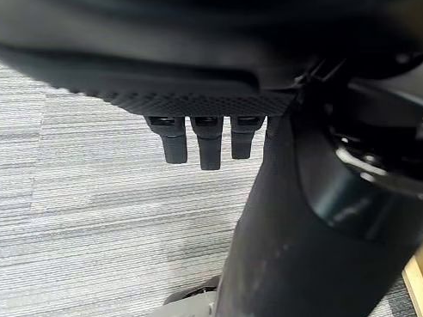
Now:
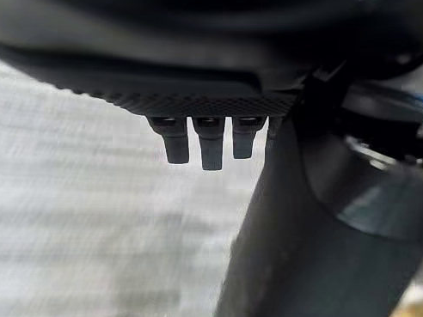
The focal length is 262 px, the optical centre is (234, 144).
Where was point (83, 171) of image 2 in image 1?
hidden
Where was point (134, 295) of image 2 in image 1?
hidden
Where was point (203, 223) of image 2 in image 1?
hidden
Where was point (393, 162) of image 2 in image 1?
on the gripper
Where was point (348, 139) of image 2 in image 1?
on the gripper
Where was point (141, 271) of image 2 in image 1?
hidden
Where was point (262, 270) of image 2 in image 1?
on the gripper
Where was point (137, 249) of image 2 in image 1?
hidden
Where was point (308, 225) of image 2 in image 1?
on the gripper
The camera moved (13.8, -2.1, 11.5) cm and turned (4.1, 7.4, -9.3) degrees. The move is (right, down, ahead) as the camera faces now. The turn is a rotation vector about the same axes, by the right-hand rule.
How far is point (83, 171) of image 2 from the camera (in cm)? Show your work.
Match in image 1: hidden, so can't triangulate
Depth ≈ 46.3 cm
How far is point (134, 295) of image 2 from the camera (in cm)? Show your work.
Match in image 1: hidden, so can't triangulate
Depth ≈ 43.2 cm
